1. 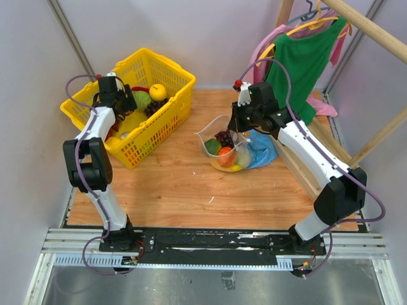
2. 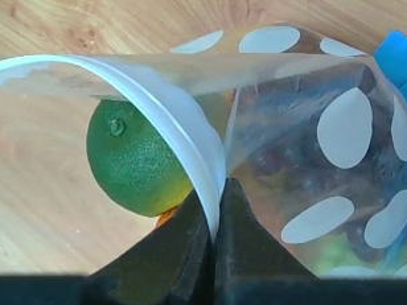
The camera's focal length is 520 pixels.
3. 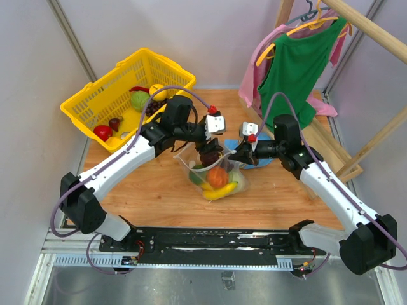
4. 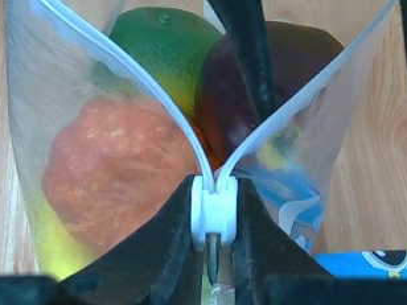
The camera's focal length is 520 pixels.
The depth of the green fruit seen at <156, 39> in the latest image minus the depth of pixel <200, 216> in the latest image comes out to 0.133 metres.
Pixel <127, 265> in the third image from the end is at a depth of 0.086 metres.
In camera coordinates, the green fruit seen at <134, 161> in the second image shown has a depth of 0.237 metres.
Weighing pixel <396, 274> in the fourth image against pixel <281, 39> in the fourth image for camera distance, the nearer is pixel <281, 39> in the fourth image.
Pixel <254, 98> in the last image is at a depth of 0.131 metres.
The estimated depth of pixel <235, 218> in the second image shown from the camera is 0.110 metres.
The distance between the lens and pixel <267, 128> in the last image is 0.137 metres.
